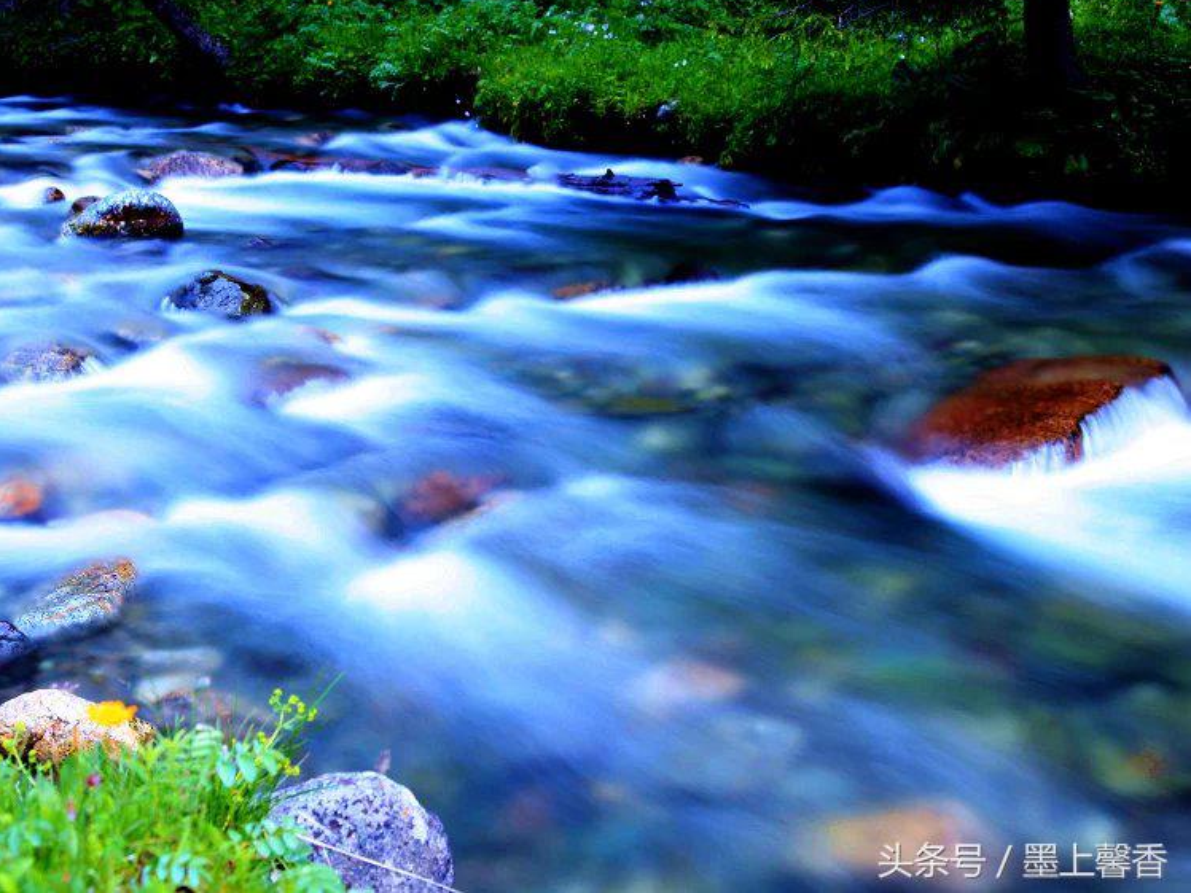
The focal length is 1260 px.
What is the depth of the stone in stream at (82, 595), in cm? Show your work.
Edge pixels: (11, 623), (137, 573)
Real span ≈ 41.9 cm
Span in pixels = √((137 − 11)² + (623 − 573)²) = 136 px
Depth = focal length × real span / span in pixels = 1260 × 41.9 / 136 = 388.2 cm
